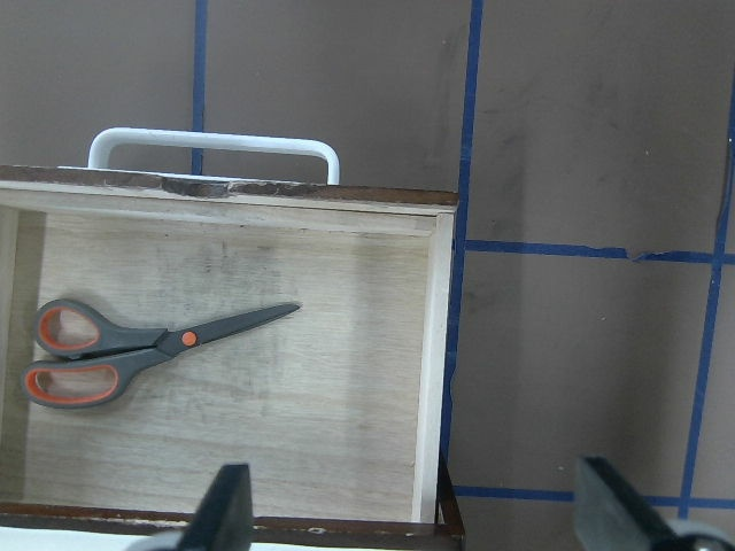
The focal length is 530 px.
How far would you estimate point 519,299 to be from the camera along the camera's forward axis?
1.607 ft

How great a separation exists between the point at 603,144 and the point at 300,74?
0.278 metres

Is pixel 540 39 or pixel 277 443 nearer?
pixel 277 443

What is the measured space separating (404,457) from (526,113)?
12.25 inches

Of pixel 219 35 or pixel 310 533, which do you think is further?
pixel 219 35

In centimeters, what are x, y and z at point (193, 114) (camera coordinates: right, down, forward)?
(-16.2, -14.2, 47.6)

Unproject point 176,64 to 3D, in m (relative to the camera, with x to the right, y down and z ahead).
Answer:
(-0.176, -0.184, 0.471)

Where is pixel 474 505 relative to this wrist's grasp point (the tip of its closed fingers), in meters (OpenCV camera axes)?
(0.086, 0.165, 0.352)

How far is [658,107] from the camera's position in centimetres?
47.1

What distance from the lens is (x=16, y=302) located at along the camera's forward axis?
0.374 meters

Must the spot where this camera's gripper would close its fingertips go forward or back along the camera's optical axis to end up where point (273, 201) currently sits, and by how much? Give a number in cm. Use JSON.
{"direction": "forward", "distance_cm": 16.7}

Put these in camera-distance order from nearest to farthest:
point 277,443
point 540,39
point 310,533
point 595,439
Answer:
point 310,533
point 277,443
point 540,39
point 595,439

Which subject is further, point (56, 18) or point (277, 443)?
point (56, 18)

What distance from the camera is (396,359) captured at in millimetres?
374

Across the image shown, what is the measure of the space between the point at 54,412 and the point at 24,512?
82 mm

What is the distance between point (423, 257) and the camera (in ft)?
1.244

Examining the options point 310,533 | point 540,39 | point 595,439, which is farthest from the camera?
point 595,439

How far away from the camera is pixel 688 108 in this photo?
1.543ft

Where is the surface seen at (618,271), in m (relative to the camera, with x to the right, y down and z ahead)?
(0.224, -0.001, 0.486)

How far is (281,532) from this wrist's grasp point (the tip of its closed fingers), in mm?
181

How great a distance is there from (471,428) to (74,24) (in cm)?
51.5

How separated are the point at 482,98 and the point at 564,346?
23.9cm

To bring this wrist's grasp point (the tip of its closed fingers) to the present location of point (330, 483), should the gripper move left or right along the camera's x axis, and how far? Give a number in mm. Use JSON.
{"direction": "left", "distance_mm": 42}

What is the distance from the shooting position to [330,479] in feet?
1.214

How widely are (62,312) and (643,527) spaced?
38.2 cm

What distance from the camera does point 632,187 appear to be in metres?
0.478

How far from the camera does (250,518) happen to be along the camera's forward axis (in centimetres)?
14.5
